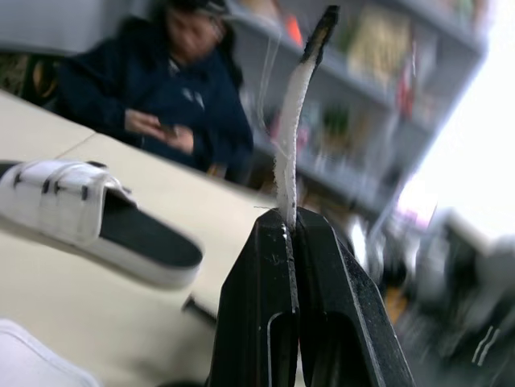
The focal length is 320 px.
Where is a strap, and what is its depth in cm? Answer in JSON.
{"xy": [52, 197], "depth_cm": 30.9}
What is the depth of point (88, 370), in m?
0.224
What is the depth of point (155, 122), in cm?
94.0
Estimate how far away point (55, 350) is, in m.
0.223
